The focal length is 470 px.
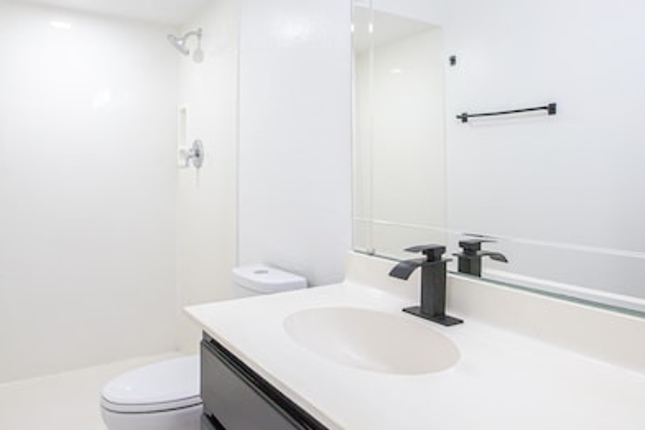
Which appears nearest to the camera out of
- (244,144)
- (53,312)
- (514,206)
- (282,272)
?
(514,206)

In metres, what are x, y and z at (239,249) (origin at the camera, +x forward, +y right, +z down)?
(2.34, -0.42, 0.17)

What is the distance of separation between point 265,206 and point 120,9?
1.53 meters

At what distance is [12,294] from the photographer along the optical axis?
2.59 metres

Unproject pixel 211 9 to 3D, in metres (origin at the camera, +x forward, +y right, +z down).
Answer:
(2.55, -0.62, -1.16)

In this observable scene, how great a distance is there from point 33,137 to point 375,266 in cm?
218

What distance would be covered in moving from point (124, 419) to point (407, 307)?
3.26 ft

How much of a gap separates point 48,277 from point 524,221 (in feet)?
8.55

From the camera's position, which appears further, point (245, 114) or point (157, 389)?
point (245, 114)

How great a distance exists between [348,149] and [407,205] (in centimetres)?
32

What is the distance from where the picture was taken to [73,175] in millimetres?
2706

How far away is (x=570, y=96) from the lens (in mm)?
1022

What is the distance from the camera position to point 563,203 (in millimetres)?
1045

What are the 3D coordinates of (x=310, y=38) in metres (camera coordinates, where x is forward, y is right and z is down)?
(1.76, -0.05, -0.68)

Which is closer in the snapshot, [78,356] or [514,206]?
[514,206]

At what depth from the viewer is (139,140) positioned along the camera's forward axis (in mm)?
2896

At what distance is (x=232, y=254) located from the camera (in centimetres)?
240

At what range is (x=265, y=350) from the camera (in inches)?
38.5

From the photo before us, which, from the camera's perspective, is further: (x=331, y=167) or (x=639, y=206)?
(x=331, y=167)

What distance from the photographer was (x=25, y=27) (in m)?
2.49

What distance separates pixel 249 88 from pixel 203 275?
3.84 ft

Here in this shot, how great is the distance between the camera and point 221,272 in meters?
2.55

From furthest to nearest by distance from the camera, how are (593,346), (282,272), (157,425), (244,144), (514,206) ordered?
1. (244,144)
2. (282,272)
3. (157,425)
4. (514,206)
5. (593,346)
